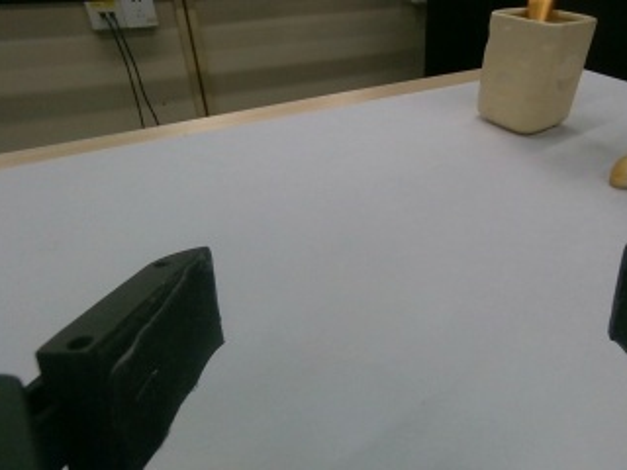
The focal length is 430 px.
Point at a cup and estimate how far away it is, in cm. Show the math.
Location: (535, 49)
Opposite edges: (485, 61), (579, 79)
Size in pixels = √((579 − 485)² + (79 − 61)²) = 96 px
True size ≈ 9.6 cm
Distance from the camera = focal length × true size / size in pixels = 430 × 9.6 / 96 = 43.0 cm
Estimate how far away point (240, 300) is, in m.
0.243
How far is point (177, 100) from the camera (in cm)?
141.2
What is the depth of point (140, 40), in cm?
126.0
